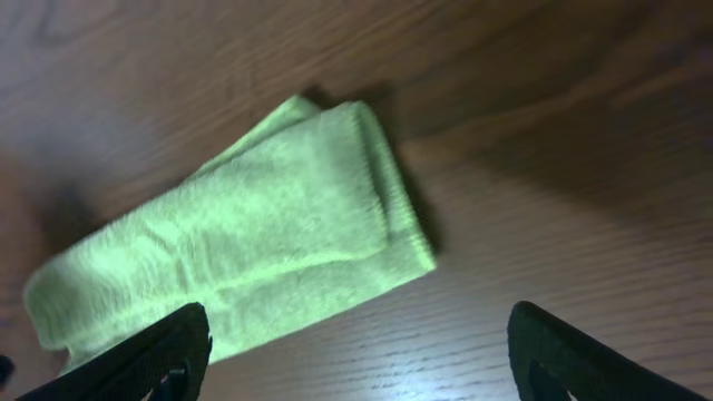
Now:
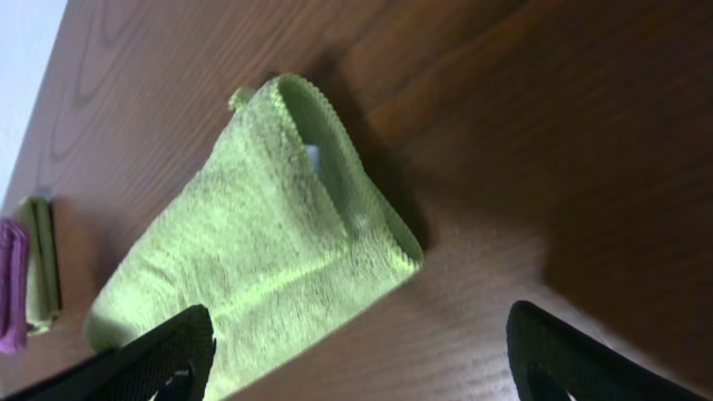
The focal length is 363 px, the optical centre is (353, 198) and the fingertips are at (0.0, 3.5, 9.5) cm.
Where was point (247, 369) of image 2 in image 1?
[254, 336]
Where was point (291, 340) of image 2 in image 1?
[309, 314]
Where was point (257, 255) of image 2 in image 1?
[286, 240]
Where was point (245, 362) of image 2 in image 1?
[254, 330]
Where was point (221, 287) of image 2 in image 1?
[235, 263]
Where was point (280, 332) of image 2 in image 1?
[298, 307]
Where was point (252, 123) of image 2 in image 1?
[328, 136]
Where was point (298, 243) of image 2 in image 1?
[335, 236]
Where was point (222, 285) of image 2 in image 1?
[236, 261]
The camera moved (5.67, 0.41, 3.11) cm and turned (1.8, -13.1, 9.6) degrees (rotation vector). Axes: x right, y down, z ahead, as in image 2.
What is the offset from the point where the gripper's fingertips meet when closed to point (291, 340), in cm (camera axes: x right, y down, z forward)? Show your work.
Match in image 1: (309, 314)
Lens distortion: small
Corrected for the turn = (309, 314) rotated by (-1.8, 13.1, -9.6) degrees = (413, 326)
Parallax in x = 413 - 291 = 122 px
Pixels from centre = 413 - 353 = 60 px
Depth = (focal length · move right - pixels from centre · move ahead) / parallax = (363 · 5.67 - 60 · 3.11) / 122 = (2058.21 - 186.6) / 122 = 1871.61 / 122 = 15.3 cm
Right of the camera = (x - centre x) · depth / focal length = (291 - 353) · 15.3 / 363 = -2.6 cm
Down from the camera = (y - centre y) · depth / focal length = (340 - 198) · 15.3 / 363 = 6.0 cm
From the fingertips = (right, down, depth) - fingertips = (-2.6, 6.0, 15.3) - (0.0, 3.5, 9.5) = (-2.6, 2.5, 5.8) cm
Would closing now pinch that exact spot? no
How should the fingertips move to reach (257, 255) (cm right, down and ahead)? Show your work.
Match in image 1: (286, 240)
Lens distortion: small
Corrected for the turn = (286, 240) rotated by (-1.8, 13.1, -9.6) degrees = (378, 255)
Parallax in x = 378 - 257 = 121 px
Pixels from centre = 378 - 353 = 25 px
Depth = (focal length · move right - pixels from centre · move ahead) / parallax = (363 · 5.67 - 25 · 3.11) / 121 = (2058.21 - 77.75) / 121 = 1980.46 / 121 = 16.4 cm
Right of the camera = (x - centre x) · depth / focal length = (257 - 353) · 16.4 / 363 = -4.3 cm
Down from the camera = (y - centre y) · depth / focal length = (255 - 198) · 16.4 / 363 = 2.6 cm
From the fingertips = (right, down, depth) - fingertips = (-4.3, 2.6, 16.4) - (0.0, 3.5, 9.5) = (-4.3, -0.9, 6.9) cm
Would closing now pinch that exact spot? no
